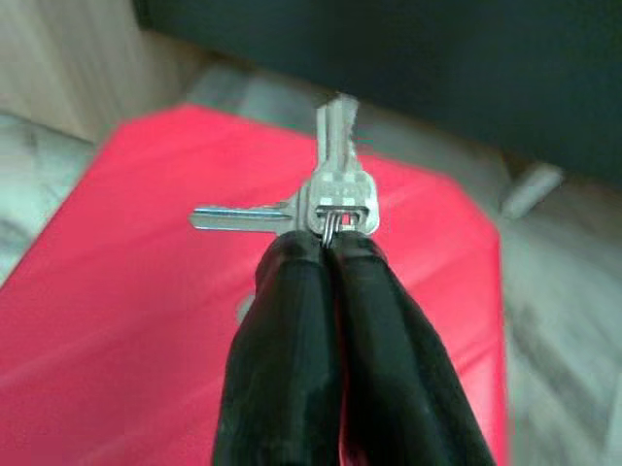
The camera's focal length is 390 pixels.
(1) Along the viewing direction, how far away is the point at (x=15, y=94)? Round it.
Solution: approximately 26 in
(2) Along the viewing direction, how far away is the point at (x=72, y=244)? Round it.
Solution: approximately 8 in
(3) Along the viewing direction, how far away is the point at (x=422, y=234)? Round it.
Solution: approximately 9 in
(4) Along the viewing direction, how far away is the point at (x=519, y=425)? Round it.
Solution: approximately 24 in
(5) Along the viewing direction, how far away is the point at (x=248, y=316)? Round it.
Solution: approximately 3 in
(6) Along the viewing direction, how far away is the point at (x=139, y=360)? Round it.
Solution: approximately 7 in
